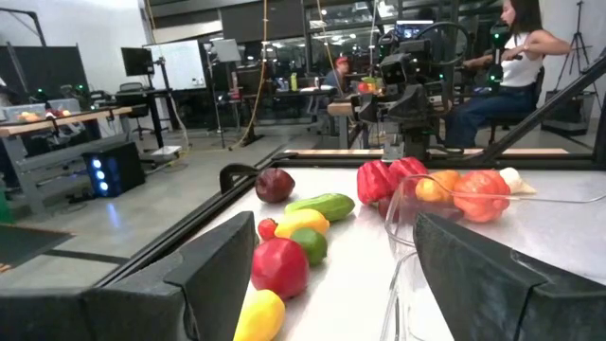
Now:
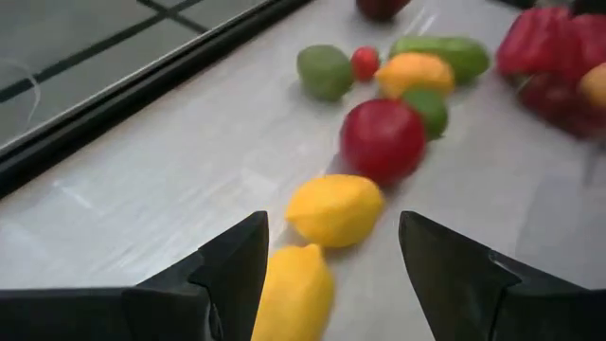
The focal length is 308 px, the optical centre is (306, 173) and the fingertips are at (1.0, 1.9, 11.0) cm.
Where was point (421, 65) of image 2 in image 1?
[299, 216]
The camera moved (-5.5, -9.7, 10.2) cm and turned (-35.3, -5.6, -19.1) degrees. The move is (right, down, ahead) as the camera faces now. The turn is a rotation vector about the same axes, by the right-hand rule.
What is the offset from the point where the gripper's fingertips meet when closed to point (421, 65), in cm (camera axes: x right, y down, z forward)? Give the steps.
Match in image 1: (299, 216)
Lens distortion: small
Corrected for the turn = (299, 216) rotated by (35.3, 5.6, 19.1) degrees = (350, 18)
Parallax in x = 350 - 421 = -71 px
Pixels from centre = 350 - 306 = 44 px
Depth = (focal length * move right - pixels from centre * move ahead) / parallax = (308 * (-5.5) - 44 * 10.2) / (-71) = (-1694 - 448.8) / (-71) = -2142.8 / (-71) = 30.2 cm
Right of the camera ~ 11.4 cm
Down from the camera ~ -10.6 cm
From the fingertips = (right, down, depth) - fingertips = (11.4, -10.6, 30.2) - (1.0, 1.9, 11.0) = (10.4, -12.5, 19.2) cm
Between the fingers? no
